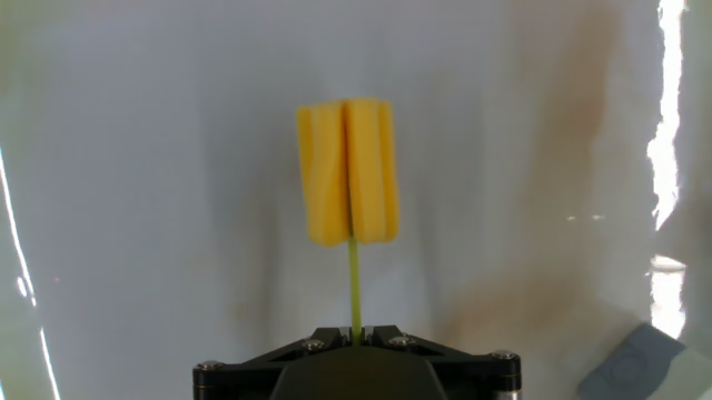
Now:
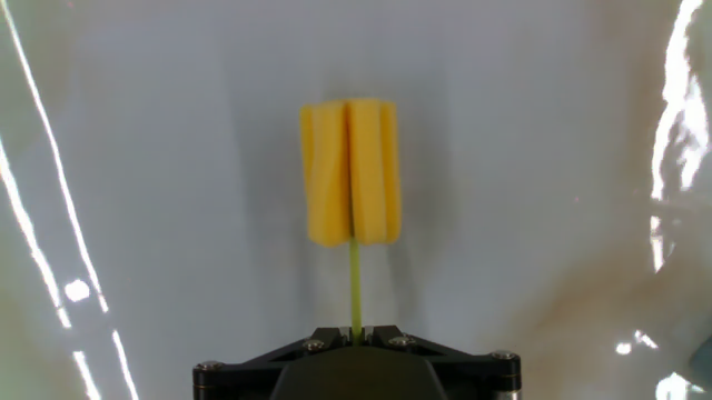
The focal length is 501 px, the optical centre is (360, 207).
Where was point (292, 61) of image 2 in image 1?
[196, 85]
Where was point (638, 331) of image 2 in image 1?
hidden
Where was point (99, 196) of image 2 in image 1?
out of view
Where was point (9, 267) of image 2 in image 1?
out of view
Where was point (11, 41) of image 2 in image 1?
out of view
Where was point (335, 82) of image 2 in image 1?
[235, 109]
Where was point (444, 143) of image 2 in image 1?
hidden
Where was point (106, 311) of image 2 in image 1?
out of view
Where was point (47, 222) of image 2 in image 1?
out of view
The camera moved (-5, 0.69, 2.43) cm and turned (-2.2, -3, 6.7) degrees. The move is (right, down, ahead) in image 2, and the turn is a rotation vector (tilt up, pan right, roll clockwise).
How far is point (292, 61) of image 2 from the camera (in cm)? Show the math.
In image 1: (196, 85)
Lens distortion: small
Without the rotation = (196, 85) rotated by (2.2, 3, -6.7) degrees = (209, 85)
Parallax in x = 209 - 292 = -83 px
Pixels from centre = 209 - 360 = -151 px
Depth = (focal length · move right - pixels from centre · move ahead) / parallax = (501 · (-5) - (-151) · 2.43) / (-83) = (-2505 - (-366.93)) / (-83) = -2138.07 / (-83) = 25.8 cm
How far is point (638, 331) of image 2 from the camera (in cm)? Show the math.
In image 1: hidden, so can't triangulate
Estimated depth ≈ 31.2 cm
